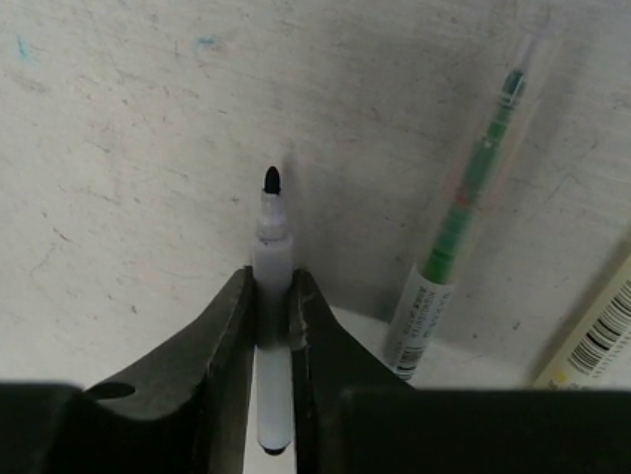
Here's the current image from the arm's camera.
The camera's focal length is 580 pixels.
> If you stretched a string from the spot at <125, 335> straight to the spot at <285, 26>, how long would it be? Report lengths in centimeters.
The distance is about 13.7 cm.
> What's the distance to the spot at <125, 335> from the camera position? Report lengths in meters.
Depth: 0.205 m.
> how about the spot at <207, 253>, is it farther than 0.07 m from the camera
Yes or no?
Yes
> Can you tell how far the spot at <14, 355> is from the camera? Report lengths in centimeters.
25.8 cm, roughly.
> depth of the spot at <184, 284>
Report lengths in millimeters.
Around 172 mm.
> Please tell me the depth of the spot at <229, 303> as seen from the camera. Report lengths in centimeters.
It's 12.0 cm away.
